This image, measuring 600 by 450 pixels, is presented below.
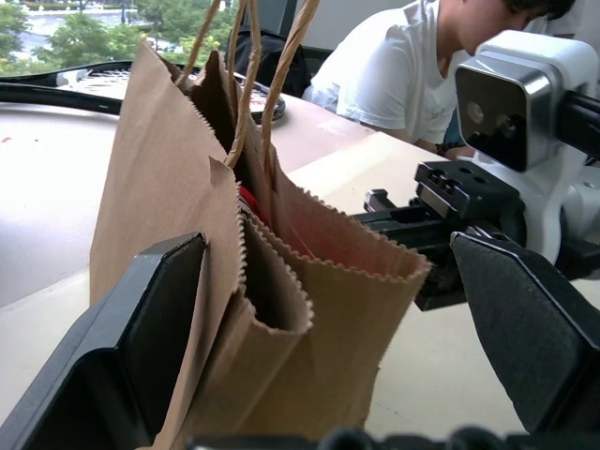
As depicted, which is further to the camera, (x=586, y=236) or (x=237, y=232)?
(x=586, y=236)

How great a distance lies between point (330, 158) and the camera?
19.96 inches

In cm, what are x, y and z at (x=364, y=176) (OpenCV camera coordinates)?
(8.3, -6.5, 48.4)

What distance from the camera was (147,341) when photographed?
0.066m

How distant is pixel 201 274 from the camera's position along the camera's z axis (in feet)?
0.323

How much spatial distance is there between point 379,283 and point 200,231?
0.054 meters

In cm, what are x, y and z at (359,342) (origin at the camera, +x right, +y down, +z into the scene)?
(1.3, 2.6, 8.3)

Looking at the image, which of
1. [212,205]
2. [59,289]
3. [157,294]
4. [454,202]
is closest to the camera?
[157,294]

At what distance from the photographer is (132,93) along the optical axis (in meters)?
0.186

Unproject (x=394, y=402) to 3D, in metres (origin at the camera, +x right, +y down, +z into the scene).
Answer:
(0.053, 0.100, 0.208)

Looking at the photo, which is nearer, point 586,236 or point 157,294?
point 157,294

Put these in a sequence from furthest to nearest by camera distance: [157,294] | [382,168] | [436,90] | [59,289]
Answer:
1. [436,90]
2. [382,168]
3. [59,289]
4. [157,294]

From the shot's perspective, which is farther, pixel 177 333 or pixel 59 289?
pixel 59 289

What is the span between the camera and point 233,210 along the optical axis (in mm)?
89

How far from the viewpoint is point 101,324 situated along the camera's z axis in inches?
2.44

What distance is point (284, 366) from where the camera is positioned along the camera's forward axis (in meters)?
0.076

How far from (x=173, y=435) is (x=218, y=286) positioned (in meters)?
0.036

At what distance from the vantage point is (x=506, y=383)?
7.7cm

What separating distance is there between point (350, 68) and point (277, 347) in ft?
2.827

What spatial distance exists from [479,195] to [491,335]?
77 mm

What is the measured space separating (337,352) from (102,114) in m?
0.457

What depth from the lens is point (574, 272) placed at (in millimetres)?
163

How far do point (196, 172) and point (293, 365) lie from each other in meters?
0.067
